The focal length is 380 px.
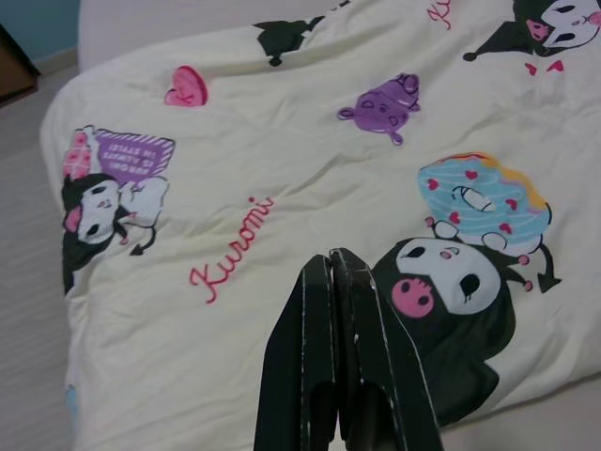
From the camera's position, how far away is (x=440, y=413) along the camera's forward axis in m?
0.333

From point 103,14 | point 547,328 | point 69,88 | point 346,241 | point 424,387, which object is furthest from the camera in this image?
point 103,14

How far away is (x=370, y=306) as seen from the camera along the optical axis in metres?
0.079

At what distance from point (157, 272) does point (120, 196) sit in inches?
5.04

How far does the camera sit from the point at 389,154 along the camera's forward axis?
48.8cm

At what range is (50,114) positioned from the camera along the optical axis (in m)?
0.661

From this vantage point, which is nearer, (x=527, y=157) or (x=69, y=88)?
(x=527, y=157)

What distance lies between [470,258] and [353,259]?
1.119 feet

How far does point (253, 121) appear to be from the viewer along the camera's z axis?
1.763 ft

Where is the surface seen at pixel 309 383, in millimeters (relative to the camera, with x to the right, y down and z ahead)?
(1, 27, 66)

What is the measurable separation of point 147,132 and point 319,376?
557 millimetres

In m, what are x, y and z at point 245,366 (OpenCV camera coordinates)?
(-0.057, 0.138, 0.385)

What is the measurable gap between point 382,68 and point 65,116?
0.507m

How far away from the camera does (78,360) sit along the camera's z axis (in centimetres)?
46.6

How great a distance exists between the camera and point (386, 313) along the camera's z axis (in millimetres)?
78

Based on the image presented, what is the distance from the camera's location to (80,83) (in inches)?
24.92

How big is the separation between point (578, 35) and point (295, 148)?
0.426m

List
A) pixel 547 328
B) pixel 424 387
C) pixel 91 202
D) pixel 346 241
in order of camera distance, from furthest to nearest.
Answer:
pixel 91 202 > pixel 346 241 > pixel 547 328 > pixel 424 387

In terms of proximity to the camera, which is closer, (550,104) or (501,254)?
(501,254)

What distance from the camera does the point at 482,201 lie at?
0.427 metres

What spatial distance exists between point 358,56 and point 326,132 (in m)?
0.140

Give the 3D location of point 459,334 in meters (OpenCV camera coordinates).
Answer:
(0.149, 0.101, 0.366)

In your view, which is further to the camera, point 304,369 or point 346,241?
point 346,241
